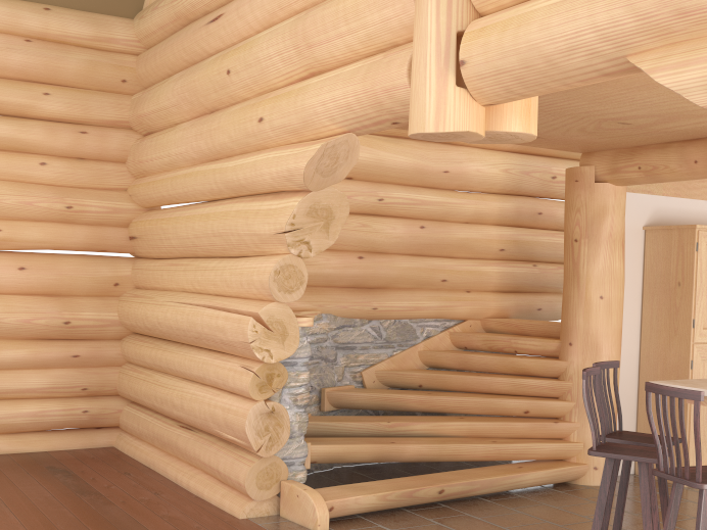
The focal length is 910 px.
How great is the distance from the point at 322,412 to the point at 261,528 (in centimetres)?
210

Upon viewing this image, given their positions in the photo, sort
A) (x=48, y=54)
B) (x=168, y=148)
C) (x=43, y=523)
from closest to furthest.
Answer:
(x=43, y=523)
(x=168, y=148)
(x=48, y=54)

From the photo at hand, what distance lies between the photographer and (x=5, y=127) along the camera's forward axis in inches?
336

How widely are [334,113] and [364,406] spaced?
11.4 feet

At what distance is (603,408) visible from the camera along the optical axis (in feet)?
19.5

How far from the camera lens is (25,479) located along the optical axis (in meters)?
7.61

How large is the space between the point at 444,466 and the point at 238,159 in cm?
378

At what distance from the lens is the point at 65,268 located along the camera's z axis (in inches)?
354

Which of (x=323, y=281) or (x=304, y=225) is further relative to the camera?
(x=323, y=281)

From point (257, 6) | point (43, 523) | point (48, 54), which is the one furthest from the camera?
point (48, 54)

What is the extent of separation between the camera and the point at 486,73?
4.56 metres

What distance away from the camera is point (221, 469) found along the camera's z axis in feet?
23.0

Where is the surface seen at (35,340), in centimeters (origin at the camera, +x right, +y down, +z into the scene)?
(-316, 75, 887)

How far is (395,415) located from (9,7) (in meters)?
5.39

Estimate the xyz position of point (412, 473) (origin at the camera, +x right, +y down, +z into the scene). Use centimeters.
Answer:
(55, 196, 848)

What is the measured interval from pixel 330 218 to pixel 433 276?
267 cm

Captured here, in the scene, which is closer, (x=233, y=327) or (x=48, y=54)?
(x=233, y=327)

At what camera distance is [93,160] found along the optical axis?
9.11 metres

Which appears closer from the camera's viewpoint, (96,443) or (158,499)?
(158,499)

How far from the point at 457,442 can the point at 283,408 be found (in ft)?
6.03

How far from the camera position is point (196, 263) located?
7.95 m

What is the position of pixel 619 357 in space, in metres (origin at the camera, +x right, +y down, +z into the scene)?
(2.45, 0.86, 8.42)

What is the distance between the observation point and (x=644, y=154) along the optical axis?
310 inches
